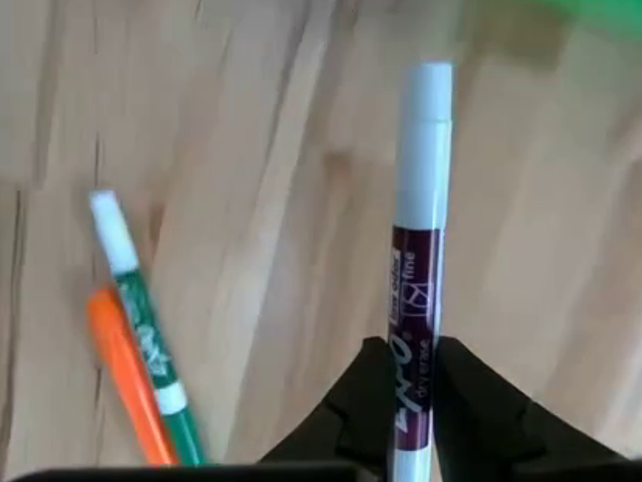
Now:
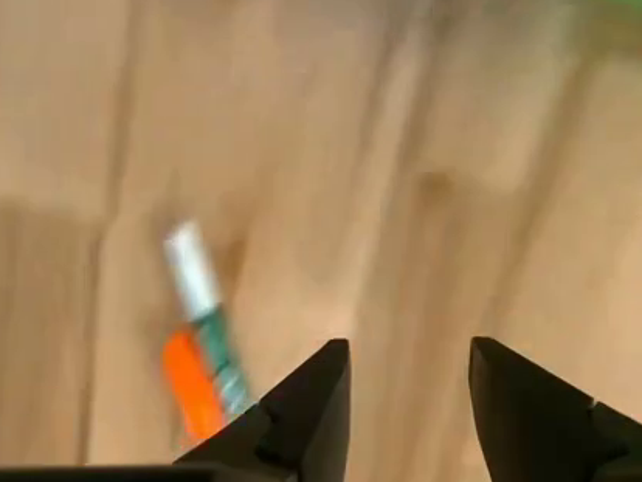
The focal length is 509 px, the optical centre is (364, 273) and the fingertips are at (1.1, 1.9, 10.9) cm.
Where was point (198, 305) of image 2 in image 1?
[119, 261]
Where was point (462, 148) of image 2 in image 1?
[362, 130]
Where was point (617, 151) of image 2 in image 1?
[496, 139]
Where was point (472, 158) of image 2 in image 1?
[371, 140]
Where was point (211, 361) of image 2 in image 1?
[130, 317]
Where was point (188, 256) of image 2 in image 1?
[111, 217]
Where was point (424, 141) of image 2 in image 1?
[328, 123]
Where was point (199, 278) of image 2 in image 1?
[119, 239]
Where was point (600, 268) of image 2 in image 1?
[482, 245]
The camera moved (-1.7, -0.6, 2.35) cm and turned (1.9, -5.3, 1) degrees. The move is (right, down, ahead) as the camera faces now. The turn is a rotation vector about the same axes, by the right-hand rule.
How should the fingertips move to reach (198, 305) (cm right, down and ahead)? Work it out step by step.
Match in image 1: (119, 261)
Lens distortion: small
Without the rotation = (119, 261) rotated by (-1.9, 5.3, -1) degrees = (175, 282)
Disparity in x = 175 - 198 = -23 px
Pixels from centre = 175 - 364 = -189 px
Depth = (focal length * move right - pixels from centre * move ahead) / disparity = (509 * (-1.7) - (-189) * 2.35) / (-23) = (-865.3 - (-444.15)) / (-23) = -421.15 / (-23) = 18.3 cm
Right of the camera = (x - centre x) * depth / focal length = (198 - 364) * 18.3 / 509 = -6.0 cm
Down from the camera = (y - centre y) * depth / focal length = (305 - 273) * 18.3 / 509 = 1.2 cm
Offset = (right, down, depth) - fingertips = (-6.0, 1.2, 18.3) - (1.1, 1.9, 10.9) = (-7.1, -0.7, 7.4) cm
Is that point where the fingertips would close? no
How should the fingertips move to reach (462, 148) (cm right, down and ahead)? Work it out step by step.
Match in image 1: (362, 130)
Lens distortion: small
Without the rotation = (362, 130) rotated by (-1.9, 5.3, -1) degrees = (407, 147)
Disparity in x = 407 - 462 = -55 px
Pixels from centre = 407 - 364 = 43 px
Depth = (focal length * move right - pixels from centre * move ahead) / disparity = (509 * (-1.7) - 43 * 2.35) / (-55) = (-865.3 - 101.05) / (-55) = -966.35 / (-55) = 17.6 cm
Right of the camera = (x - centre x) * depth / focal length = (462 - 364) * 17.6 / 509 = 3.4 cm
Down from the camera = (y - centre y) * depth / focal length = (148 - 273) * 17.6 / 509 = -4.3 cm
Offset = (right, down, depth) - fingertips = (3.4, -4.3, 17.6) - (1.1, 1.9, 10.9) = (2.3, -6.2, 6.7) cm
Is that point where the fingertips would close? no
